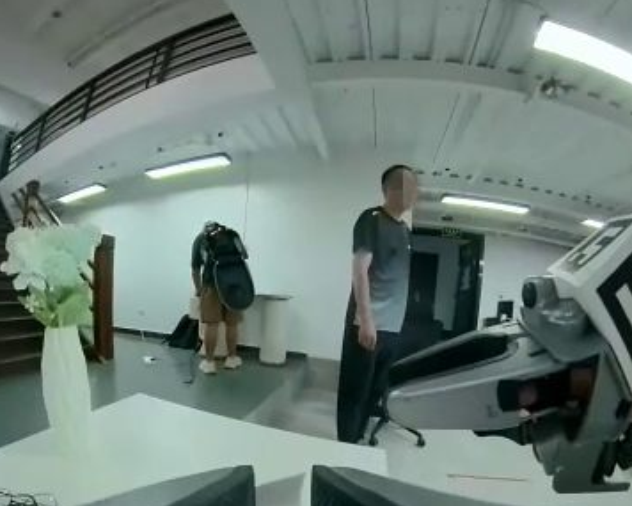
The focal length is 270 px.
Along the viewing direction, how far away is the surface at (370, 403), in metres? approx. 1.418 m
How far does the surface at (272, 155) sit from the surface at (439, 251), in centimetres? approx. 341.6 cm
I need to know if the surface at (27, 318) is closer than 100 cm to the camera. no
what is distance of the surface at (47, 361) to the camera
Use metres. approx. 0.244 m
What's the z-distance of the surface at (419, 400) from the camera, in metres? approx. 0.142 m
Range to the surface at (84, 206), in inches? approx. 150.9 in
